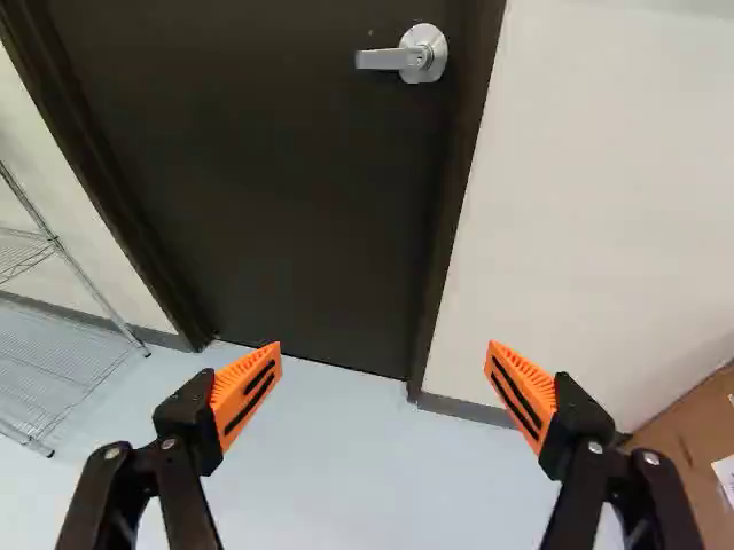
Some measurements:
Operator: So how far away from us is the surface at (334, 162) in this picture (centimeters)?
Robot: 60.7 centimeters
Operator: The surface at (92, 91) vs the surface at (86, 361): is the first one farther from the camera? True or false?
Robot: false
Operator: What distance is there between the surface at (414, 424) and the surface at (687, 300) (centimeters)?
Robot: 79.0 centimeters
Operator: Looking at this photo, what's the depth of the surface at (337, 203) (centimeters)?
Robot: 66.8 centimeters
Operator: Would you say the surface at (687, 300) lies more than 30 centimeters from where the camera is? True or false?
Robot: true
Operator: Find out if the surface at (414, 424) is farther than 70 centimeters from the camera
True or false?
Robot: true
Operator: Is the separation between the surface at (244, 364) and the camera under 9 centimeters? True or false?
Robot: false
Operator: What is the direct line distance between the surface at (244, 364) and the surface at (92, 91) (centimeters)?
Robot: 93.6 centimeters
